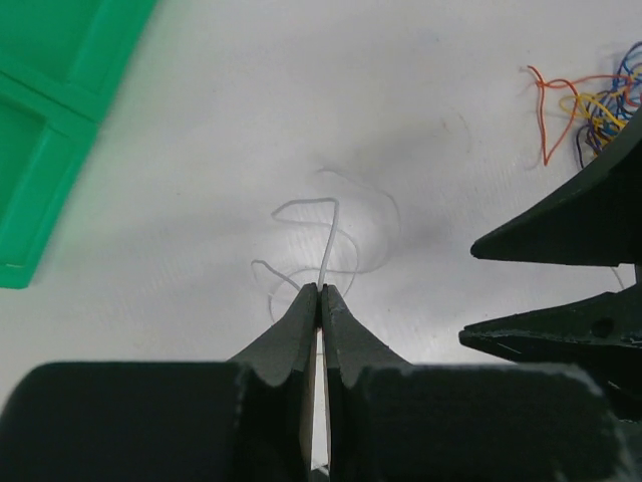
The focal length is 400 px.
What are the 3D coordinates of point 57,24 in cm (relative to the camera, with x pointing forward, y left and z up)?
(27.5, 18.7, 15.7)

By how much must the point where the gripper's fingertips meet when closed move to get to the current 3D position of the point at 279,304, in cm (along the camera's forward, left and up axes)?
(15.4, 3.2, -2.7)

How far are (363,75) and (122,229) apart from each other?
0.218m

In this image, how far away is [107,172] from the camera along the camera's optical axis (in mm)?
285

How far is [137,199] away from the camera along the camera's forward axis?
0.288m

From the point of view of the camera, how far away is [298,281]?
0.305 m

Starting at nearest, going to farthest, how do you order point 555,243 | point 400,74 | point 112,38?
point 555,243
point 112,38
point 400,74

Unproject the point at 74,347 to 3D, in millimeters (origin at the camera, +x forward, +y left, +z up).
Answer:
(283, 181, -73)

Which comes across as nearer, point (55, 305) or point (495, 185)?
point (55, 305)

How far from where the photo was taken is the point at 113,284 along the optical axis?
0.286 m

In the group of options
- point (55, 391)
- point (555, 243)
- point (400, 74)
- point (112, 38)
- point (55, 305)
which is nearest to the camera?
point (55, 391)

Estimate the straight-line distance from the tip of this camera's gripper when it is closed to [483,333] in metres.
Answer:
0.095

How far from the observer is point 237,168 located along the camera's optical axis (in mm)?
298

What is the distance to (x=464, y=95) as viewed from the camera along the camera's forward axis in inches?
12.72

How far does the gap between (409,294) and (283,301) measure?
0.101m

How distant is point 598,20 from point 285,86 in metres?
0.281

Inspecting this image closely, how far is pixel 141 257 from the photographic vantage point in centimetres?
28.9

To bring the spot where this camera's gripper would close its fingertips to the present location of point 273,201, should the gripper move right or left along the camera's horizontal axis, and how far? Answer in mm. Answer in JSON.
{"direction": "left", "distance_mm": 37}

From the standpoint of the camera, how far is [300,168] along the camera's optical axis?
0.305 meters

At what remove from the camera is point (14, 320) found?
27.7cm

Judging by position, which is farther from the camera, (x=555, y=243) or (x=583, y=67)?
(x=583, y=67)

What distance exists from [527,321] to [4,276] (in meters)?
0.294

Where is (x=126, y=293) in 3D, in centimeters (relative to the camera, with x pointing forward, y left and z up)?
(28.7, 14.4, -3.4)

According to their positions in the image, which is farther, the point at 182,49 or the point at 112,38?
the point at 182,49

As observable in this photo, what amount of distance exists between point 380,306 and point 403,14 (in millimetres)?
236

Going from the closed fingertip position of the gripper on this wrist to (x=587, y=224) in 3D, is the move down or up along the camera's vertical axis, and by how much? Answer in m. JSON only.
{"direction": "up", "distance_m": 0.028}

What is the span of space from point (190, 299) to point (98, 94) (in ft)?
0.496
